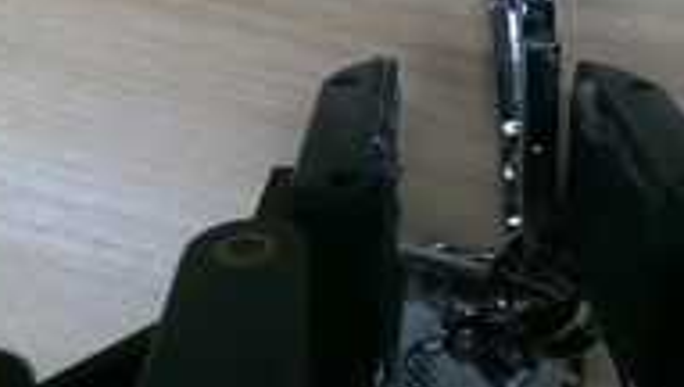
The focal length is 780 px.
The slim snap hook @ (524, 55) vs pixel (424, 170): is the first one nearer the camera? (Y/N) Y
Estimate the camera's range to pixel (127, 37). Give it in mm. around 116 mm
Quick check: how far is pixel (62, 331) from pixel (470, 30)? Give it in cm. around 7.5 cm
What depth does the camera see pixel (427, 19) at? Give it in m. around 0.110 m
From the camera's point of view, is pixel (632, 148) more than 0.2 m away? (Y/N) N
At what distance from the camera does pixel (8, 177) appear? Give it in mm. around 121 mm
